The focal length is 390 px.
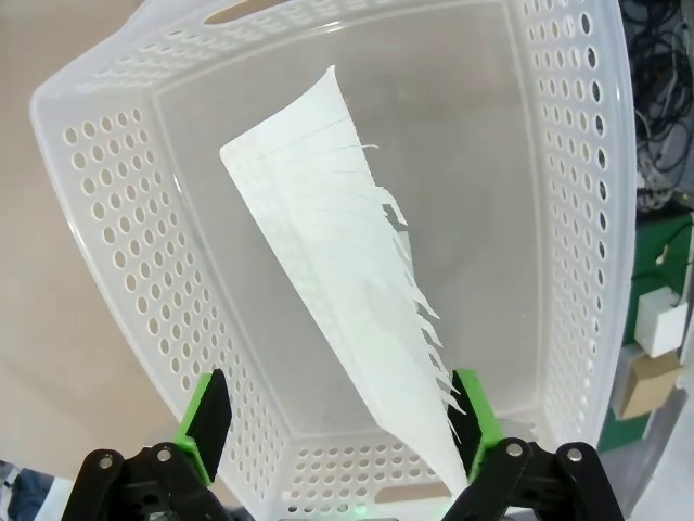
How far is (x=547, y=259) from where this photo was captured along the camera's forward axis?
7.75 inches

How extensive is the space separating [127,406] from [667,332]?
4.096 ft

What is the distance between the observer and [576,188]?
144 mm

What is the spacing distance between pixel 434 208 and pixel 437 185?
0.49 inches

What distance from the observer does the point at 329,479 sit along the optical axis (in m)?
0.25

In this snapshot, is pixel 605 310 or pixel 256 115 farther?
pixel 256 115

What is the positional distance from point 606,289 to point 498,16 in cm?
12.9

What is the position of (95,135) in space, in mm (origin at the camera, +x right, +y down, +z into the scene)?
(-110, -60, 142)

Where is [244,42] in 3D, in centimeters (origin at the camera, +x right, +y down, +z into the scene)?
(-4.6, -10.3, 15.4)

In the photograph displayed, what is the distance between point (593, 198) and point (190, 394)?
206mm

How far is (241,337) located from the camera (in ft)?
0.79

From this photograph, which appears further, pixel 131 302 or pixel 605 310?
pixel 131 302

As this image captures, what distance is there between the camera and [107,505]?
0.07m

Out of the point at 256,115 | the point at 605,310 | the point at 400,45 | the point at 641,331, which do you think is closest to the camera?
the point at 605,310

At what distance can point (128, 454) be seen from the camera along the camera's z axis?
1.144 ft

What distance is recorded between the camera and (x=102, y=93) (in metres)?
0.14

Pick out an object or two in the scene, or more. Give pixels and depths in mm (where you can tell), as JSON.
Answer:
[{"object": "white perforated basket", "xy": [90, 217], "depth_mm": 140}, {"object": "paper", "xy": [326, 240]}]

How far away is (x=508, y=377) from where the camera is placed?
239mm
